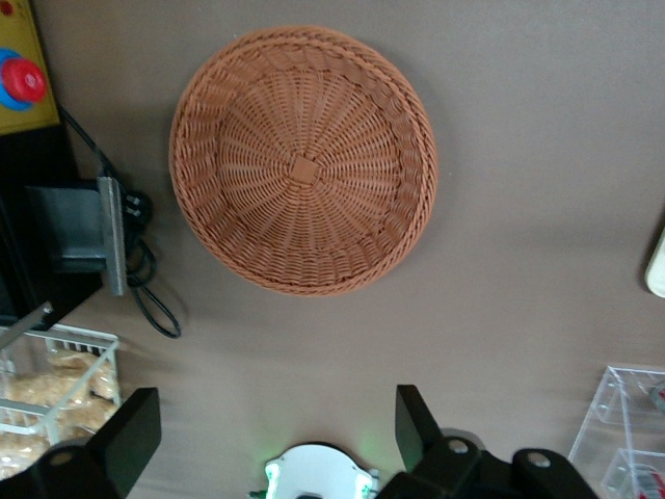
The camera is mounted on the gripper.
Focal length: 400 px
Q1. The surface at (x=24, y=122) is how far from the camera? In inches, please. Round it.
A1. 17 in.

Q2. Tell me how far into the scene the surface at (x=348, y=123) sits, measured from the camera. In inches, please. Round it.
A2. 18 in.

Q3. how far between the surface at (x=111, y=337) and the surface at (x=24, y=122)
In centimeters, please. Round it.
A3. 35 cm.

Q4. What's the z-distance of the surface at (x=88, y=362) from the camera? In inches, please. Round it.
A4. 25 in.

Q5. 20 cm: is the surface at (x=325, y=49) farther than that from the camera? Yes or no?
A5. Yes.

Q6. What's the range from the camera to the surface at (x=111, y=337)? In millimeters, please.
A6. 645 mm.

